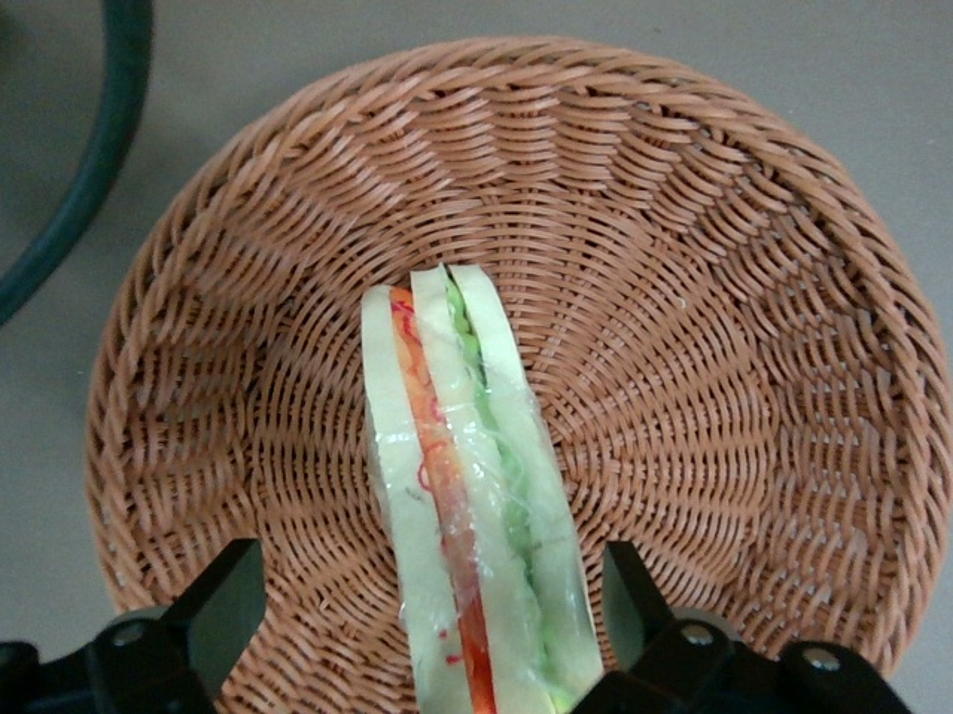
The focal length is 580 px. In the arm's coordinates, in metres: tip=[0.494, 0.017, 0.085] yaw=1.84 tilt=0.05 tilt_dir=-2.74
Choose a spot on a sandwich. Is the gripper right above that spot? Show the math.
Sandwich: at (469, 536)
Spot straight below the gripper: (437, 549)
Gap right in the image ≈ 0.009 m
Gap up in the image ≈ 0.008 m
Image right, in the arm's axes = (cos(yaw), sin(yaw)) = (cos(1.84), sin(1.84)) = (-0.266, 0.964)
Image up, in the arm's axes = (-sin(yaw), cos(yaw)) = (-0.964, -0.266)
Move = gap right * image right + gap up * image up = 0.009 * (-0.266, 0.964) + 0.008 * (-0.964, -0.266) = (-0.010, 0.007) m
New position = tip + move = (0.494, 0.017) + (-0.010, 0.007) = (0.484, 0.024) m
Distance to move = sqrt((-0.010)^2 + 0.007^2) = 0.012 m
Lined up (within 0.02 m)? 0.012 < 0.02, so yes
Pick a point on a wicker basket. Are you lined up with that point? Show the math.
Wicker basket: at (714, 298)
Spot straight below the gripper: (437, 549)
Gap right in the image ≈ 0.105 m
Gap up in the image ≈ 0.070 m
Image right, in the arm's axes = (cos(yaw), sin(yaw)) = (cos(1.84), sin(1.84)) = (-0.266, 0.964)
Image up, in the arm's axes = (-sin(yaw), cos(yaw)) = (-0.964, -0.266)
Move = gap right * image right + gap up * image up = 0.105 * (-0.266, 0.964) + 0.070 * (-0.964, -0.266) = (-0.095, 0.083) m
New position = tip + move = (0.494, 0.017) + (-0.095, 0.083) = (0.399, 0.100) m
Distance to move = sqrt((-0.095)^2 + 0.083^2) = 0.126 m
Lined up (within 0.02 m)? 0.126 >= 0.02, so no
